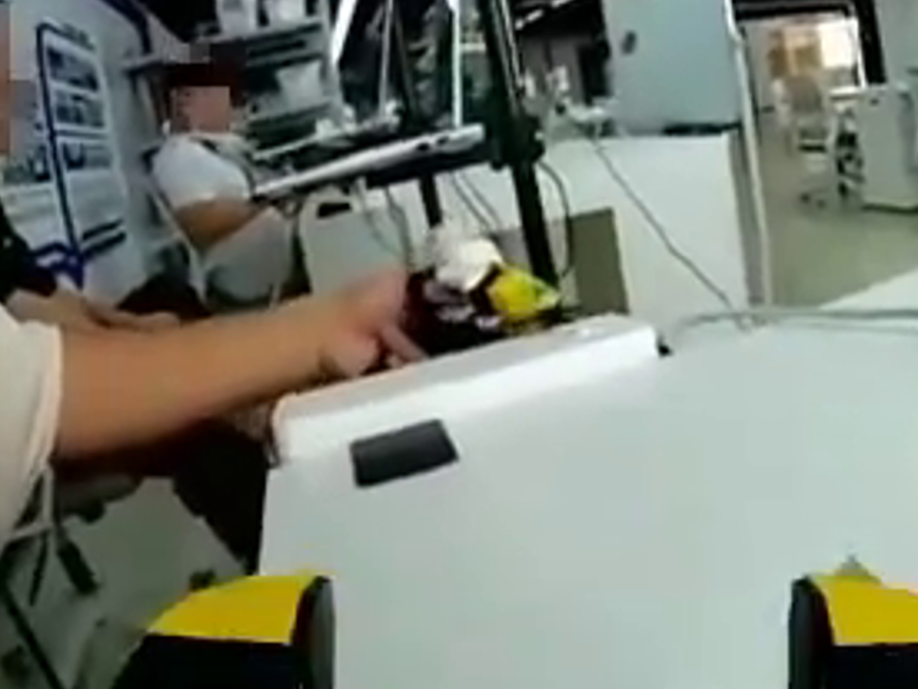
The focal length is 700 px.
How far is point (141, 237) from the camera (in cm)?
381.5
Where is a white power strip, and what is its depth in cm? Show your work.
Location: (447, 391)
Endpoints: (278, 435), (655, 338)
Size in the image = √((655 - 278)² + (435 - 338)²) = 389 px
True size ≈ 21.9 cm
Distance = focal length × true size / size in the image = 700 × 21.9 / 389 = 39.4 cm
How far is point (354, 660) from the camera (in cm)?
18.7
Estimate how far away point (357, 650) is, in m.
0.192
